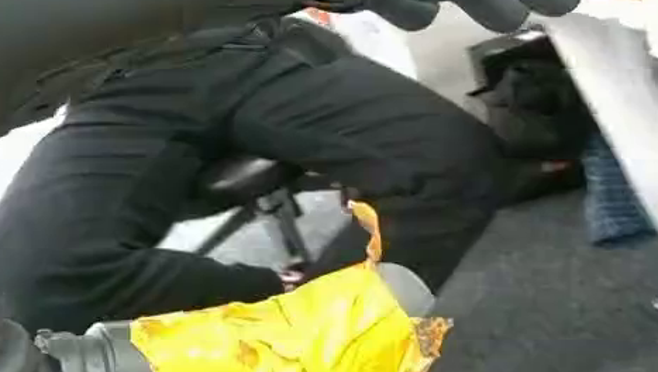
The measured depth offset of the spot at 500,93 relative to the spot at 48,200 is 50.9 centimeters.
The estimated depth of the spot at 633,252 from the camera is 100.1 centimeters.
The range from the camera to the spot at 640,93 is 90.4 centimeters.
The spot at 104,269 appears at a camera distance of 67.0 centimeters.
